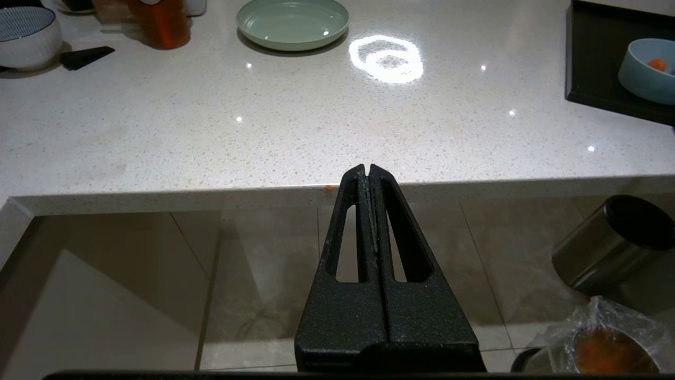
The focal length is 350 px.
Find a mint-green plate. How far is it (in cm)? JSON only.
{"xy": [293, 22], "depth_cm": 63.4}
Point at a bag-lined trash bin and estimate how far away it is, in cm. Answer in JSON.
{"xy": [606, 348], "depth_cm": 85.5}
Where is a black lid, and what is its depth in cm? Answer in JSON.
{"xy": [641, 221], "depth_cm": 107.4}
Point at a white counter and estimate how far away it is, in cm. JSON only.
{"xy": [263, 132], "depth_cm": 44.7}
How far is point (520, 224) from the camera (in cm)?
143.3
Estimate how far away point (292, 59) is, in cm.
56.1
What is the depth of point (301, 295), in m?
1.196
